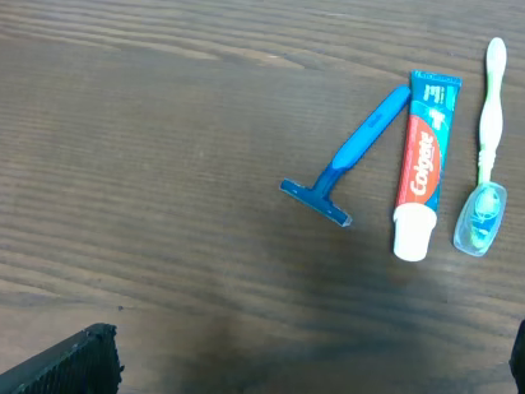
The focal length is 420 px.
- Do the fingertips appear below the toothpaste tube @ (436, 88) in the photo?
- Yes.
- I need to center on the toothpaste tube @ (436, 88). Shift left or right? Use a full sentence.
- Measured against the claw, the toothpaste tube @ (436, 88) lies right.
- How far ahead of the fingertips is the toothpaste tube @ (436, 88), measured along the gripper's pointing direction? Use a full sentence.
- The fingertips would draw level with the toothpaste tube @ (436, 88) after a forward move of 8.2 inches.
